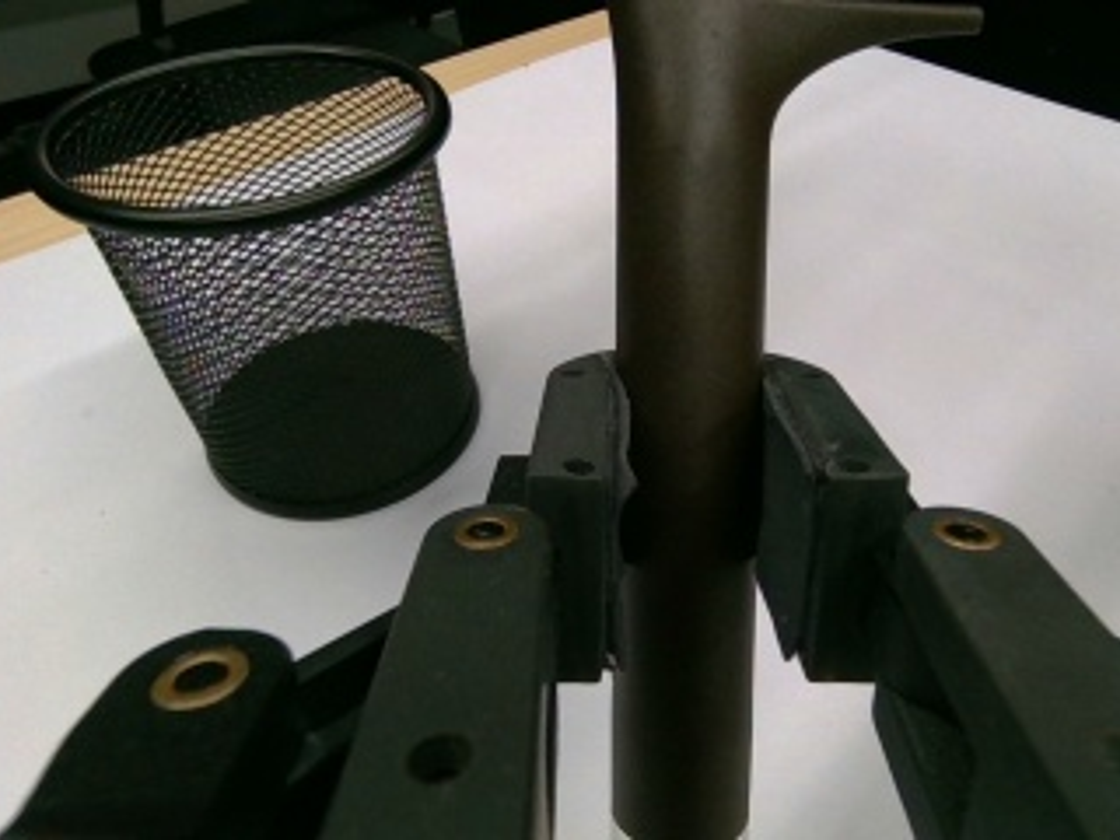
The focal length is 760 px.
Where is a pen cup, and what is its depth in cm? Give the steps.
Position in the image: (236, 166)
Endpoints: (231, 54), (279, 513)
Apparent size = √((279 − 231)² + (513 − 54)²) = 462 px
Actual size ≈ 12.4 cm
Depth = focal length × actual size ÷ apparent size = 760 × 12.4 ÷ 462 = 20.4 cm
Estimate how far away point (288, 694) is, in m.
0.061
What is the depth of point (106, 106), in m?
0.182
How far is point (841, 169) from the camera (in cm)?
36.9
